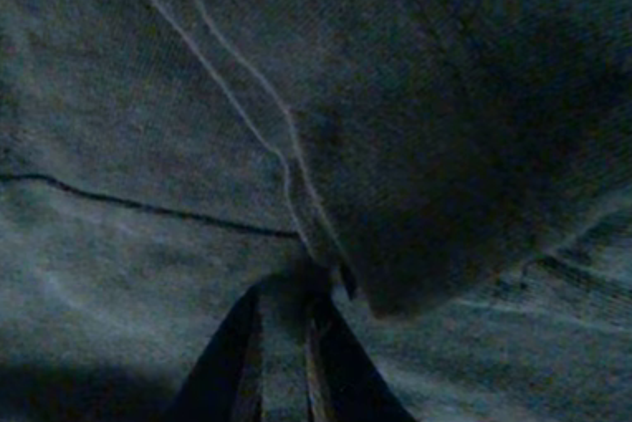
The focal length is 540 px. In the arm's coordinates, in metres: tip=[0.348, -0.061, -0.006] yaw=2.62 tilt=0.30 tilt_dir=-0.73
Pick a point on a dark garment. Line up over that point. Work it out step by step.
Dark garment: pixel (417, 60)
Where the gripper would land: (291, 309)
Offset right in the picture ≈ 0.019 m
Offset up in the picture ≈ 0.048 m
Picture right, in the arm's axes = (cos(yaw), sin(yaw)) = (cos(2.62), sin(2.62)) = (-0.867, 0.498)
Picture up, in the arm's axes = (-sin(yaw), cos(yaw)) = (-0.498, -0.867)
Move = offset right × picture right + offset up × picture up = 0.019 × (-0.867, 0.498) + 0.048 × (-0.498, -0.867) = (-0.040, -0.032) m
New position = tip + move = (0.348, -0.061) + (-0.040, -0.032) = (0.308, -0.093) m
Distance to move = √((-0.040)² + (-0.032)²) = 0.051 m
Already lined up (within 0.02 m)? 0.051 ≥ 0.02, so no
